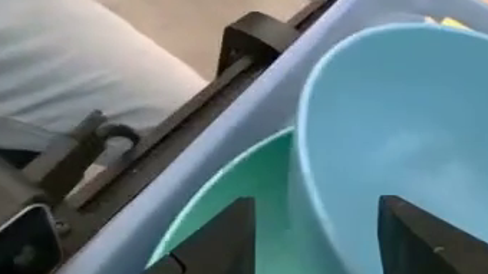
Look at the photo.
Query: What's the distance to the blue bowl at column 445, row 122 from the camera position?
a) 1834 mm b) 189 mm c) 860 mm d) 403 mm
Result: b) 189 mm
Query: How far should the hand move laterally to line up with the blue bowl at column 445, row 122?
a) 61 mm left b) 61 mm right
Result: b) 61 mm right
